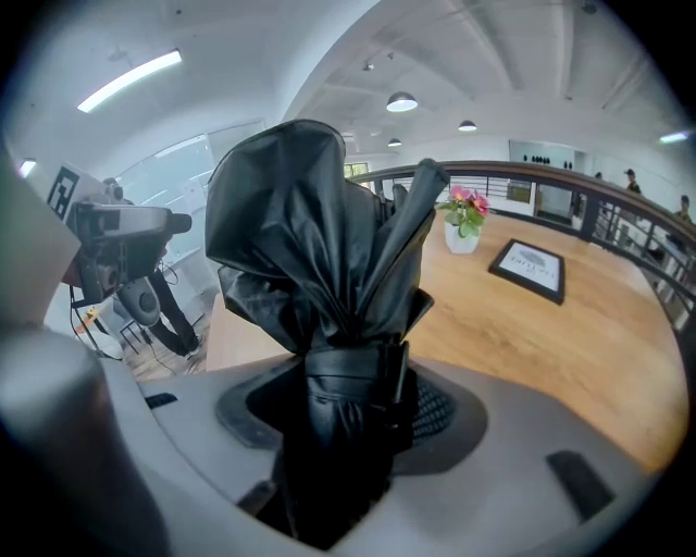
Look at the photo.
What depth would a depth sensor at the camera report for the umbrella seen at (327, 284)?

Approximately 7.6 centimeters.

What depth would a depth sensor at the camera report for the point at (199, 238)?

Approximately 200.8 centimeters.

What depth would a depth sensor at the camera report for the point at (353, 163)?

Approximately 503.0 centimeters.

What depth would a depth sensor at the camera report for the point at (448, 274)?

Approximately 28.5 centimeters.

What depth would a depth sensor at the camera report for the point at (274, 332)?

Approximately 8.2 centimeters.

What depth would a depth sensor at the camera report for the point at (257, 318)?

Approximately 8.1 centimeters.

